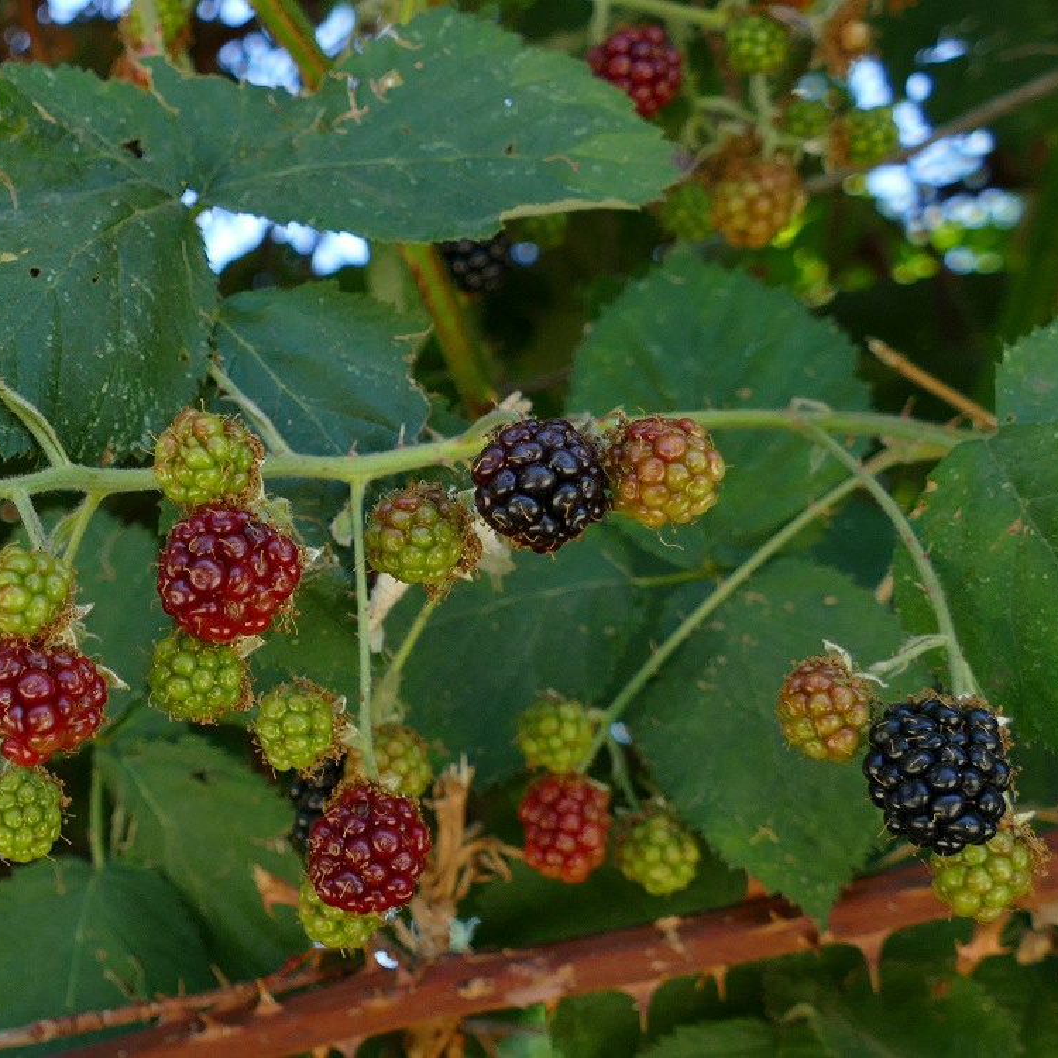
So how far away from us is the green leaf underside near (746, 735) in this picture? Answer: About 0.296 meters
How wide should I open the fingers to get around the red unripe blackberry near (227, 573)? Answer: About 0.017 meters
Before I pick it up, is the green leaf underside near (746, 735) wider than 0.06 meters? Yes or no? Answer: No
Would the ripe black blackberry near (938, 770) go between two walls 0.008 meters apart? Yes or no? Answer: No
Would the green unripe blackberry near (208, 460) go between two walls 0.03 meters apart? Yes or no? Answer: Yes
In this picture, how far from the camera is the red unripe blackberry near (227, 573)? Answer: About 0.229 meters
